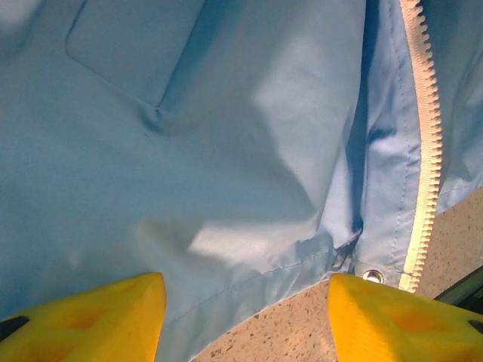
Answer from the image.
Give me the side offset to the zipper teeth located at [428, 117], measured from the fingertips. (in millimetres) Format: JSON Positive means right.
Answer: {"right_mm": 77}
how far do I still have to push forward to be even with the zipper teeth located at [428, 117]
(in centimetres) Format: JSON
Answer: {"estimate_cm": 5.6}
